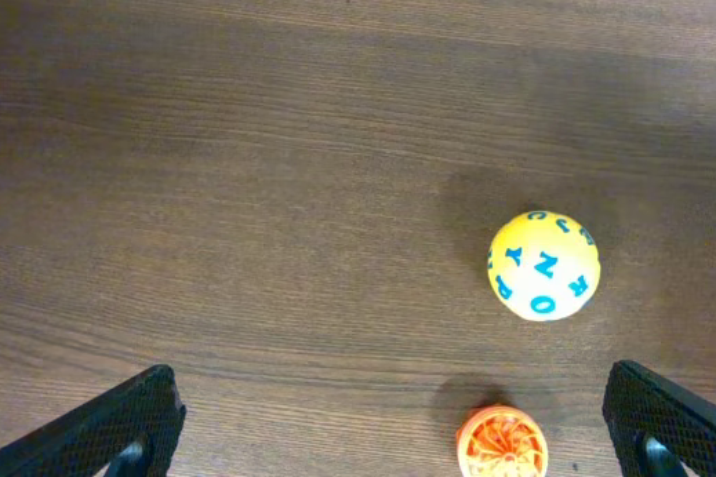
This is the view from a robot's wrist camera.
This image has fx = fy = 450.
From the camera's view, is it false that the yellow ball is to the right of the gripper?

no

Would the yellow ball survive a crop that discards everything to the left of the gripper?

yes

